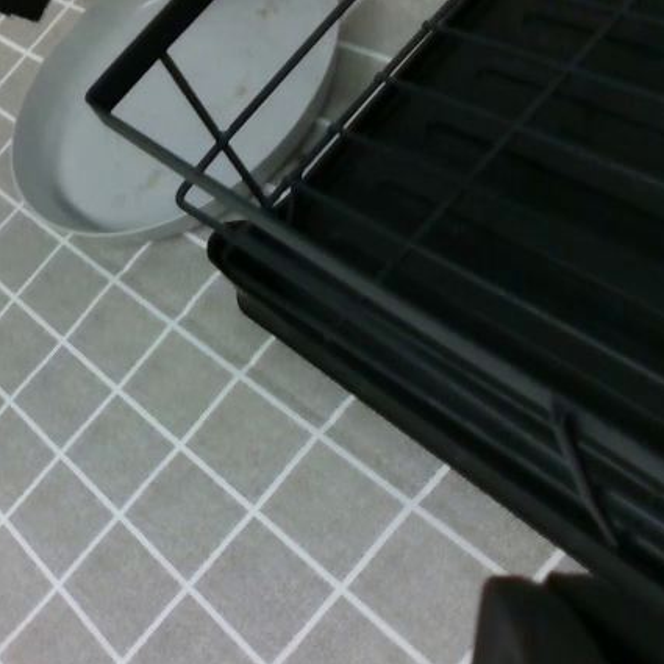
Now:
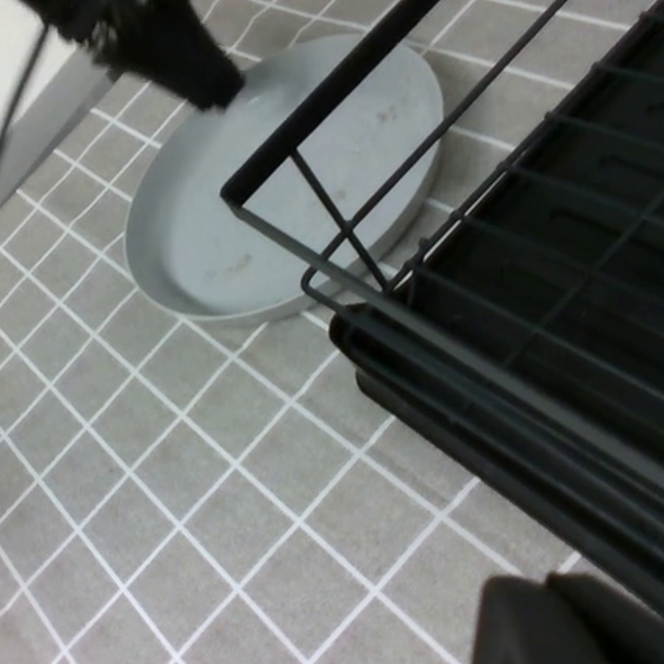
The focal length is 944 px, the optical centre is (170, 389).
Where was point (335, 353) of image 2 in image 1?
[216, 274]
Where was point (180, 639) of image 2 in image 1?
[61, 567]
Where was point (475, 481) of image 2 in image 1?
[351, 399]
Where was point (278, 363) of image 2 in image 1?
[160, 285]
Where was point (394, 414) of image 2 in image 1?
[274, 334]
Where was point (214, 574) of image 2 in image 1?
[96, 501]
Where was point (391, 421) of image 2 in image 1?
[271, 341]
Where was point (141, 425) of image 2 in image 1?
[21, 352]
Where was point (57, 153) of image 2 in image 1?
out of view
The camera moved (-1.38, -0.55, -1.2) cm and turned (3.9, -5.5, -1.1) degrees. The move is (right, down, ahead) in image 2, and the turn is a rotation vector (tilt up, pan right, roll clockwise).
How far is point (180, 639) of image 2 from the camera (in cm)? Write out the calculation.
Same point in image 1: (61, 567)
Lens distortion: small
Without the rotation = (61, 567) rotated by (-3.9, 5.5, 1.1) degrees = (147, 632)
Shift in x = 147 - 180 = -33 px
Pixels from centre = 147 - 170 = -23 px
Depth = (focal length * move right - pixels from centre * move ahead) / shift = (944 * (-1.38) - (-23) * (-1.2)) / (-33) = (-1302.72 - 27.6) / (-33) = -1330.32 / (-33) = 40.3 cm
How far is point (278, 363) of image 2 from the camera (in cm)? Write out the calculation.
Same point in image 1: (160, 285)
Lens distortion: small
Without the rotation = (160, 285) rotated by (-3.9, 5.5, 1.1) degrees = (252, 350)
Shift in x = 252 - 278 = -26 px
Pixels from centre = 252 - 170 = 82 px
Depth = (focal length * move right - pixels from centre * move ahead) / shift = (944 * (-1.38) - 82 * (-1.2)) / (-26) = (-1302.72 - (-98.4)) / (-26) = -1204.32 / (-26) = 46.3 cm
